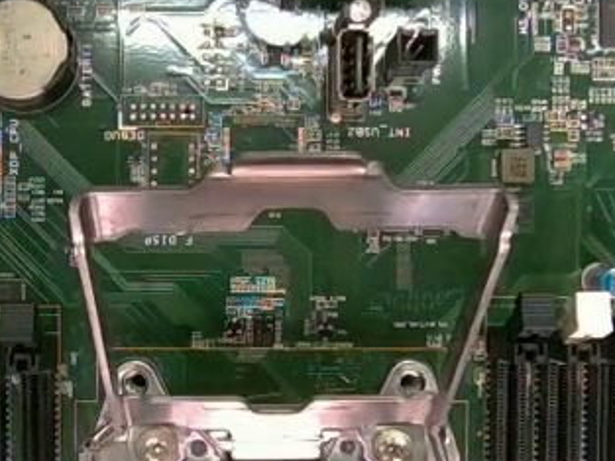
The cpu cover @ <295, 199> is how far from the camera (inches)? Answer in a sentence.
The z-distance from the camera to the cpu cover @ <295, 199> is 6.3 in.
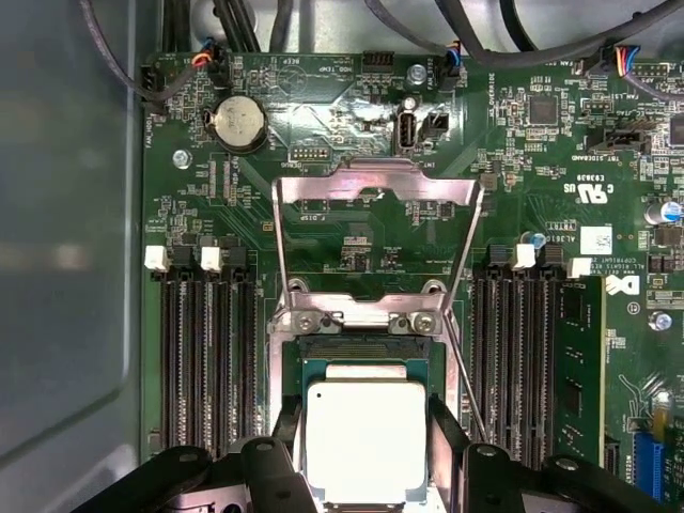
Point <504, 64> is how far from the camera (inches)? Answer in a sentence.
The z-distance from the camera to point <504, 64> is 6.2 in.
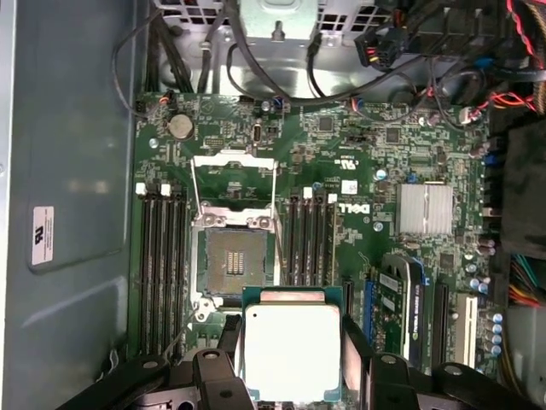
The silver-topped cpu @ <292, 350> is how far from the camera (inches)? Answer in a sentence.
The z-distance from the camera to the silver-topped cpu @ <292, 350> is 5.6 in.
